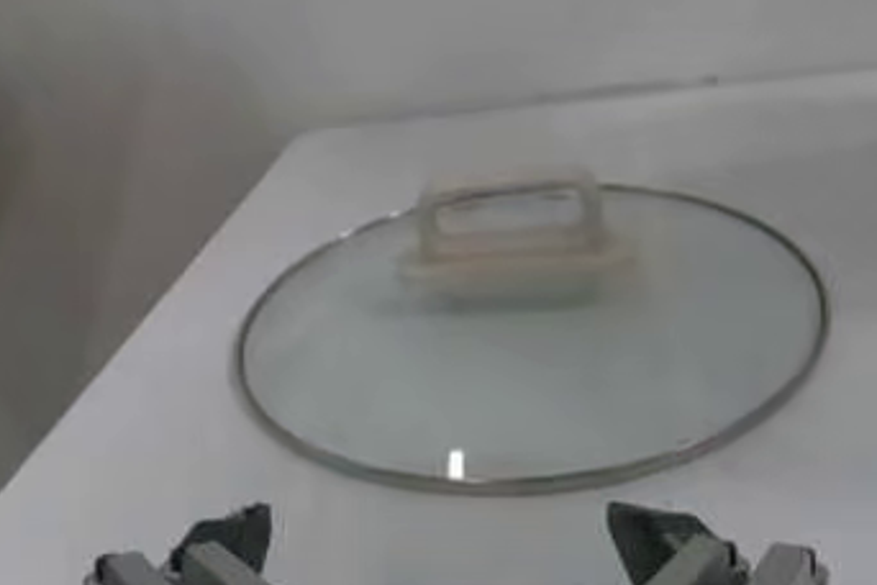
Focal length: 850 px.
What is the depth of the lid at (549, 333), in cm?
40.0
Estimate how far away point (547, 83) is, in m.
0.718
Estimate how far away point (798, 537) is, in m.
0.269
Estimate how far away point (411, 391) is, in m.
0.368
